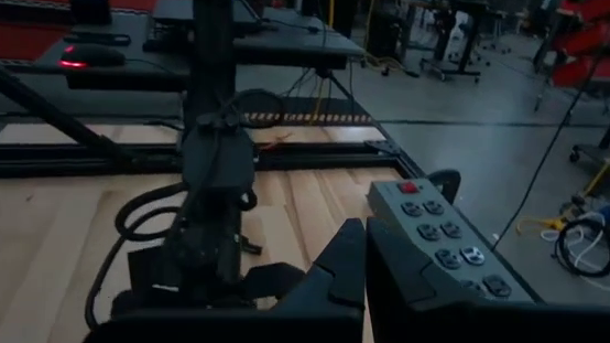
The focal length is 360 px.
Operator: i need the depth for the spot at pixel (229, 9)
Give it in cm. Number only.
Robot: 35.8
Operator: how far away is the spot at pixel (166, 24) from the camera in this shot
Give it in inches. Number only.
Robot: 34.3
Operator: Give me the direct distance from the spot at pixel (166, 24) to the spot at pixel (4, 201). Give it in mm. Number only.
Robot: 539
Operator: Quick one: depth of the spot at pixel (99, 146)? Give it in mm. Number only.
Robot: 569
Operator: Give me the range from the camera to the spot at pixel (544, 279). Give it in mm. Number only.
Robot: 1652
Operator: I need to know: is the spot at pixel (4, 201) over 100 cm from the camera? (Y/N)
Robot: N
